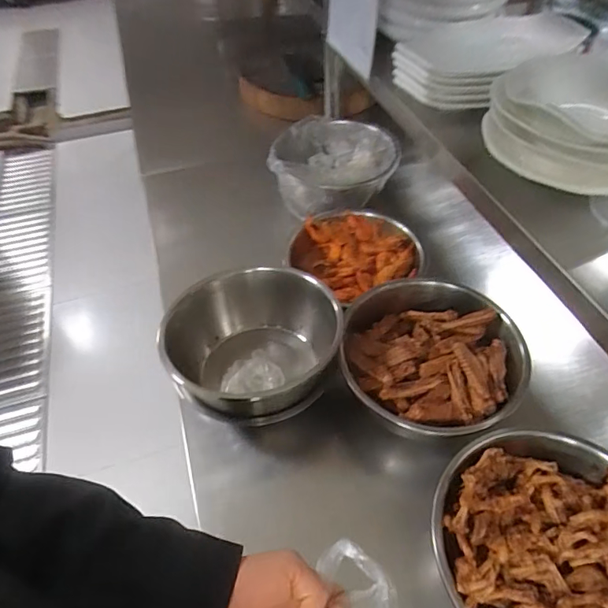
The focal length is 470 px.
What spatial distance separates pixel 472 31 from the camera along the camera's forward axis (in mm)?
871

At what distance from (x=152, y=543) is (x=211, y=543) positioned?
47 mm

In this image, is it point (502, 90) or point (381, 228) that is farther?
point (381, 228)

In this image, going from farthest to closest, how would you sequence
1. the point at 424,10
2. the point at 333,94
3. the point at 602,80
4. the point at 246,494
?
the point at 333,94 → the point at 424,10 → the point at 246,494 → the point at 602,80

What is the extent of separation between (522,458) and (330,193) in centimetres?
59.0

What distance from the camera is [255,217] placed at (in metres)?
1.19

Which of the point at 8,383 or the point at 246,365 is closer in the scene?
the point at 246,365

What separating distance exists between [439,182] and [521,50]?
30.7cm

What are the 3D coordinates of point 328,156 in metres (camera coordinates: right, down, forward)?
(0.054, -0.320, 1.016)

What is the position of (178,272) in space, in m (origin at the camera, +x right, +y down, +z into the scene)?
(-0.353, -0.090, 1.321)

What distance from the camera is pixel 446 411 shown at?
64.3 centimetres

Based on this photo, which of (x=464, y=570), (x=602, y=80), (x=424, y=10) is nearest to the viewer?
(x=464, y=570)

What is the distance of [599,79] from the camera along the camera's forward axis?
2.028 feet

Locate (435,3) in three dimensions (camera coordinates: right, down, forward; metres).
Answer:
(0.244, -0.557, 0.870)

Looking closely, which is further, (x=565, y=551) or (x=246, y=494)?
(x=246, y=494)

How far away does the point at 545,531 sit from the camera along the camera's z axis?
0.52 metres

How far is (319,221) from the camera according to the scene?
0.92 meters

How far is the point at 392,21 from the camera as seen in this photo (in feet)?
2.84

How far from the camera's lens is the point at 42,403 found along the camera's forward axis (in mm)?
1628

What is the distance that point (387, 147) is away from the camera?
1.01 meters

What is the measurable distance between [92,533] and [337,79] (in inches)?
42.59

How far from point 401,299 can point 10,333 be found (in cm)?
173.6

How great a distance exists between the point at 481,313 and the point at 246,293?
0.38 m
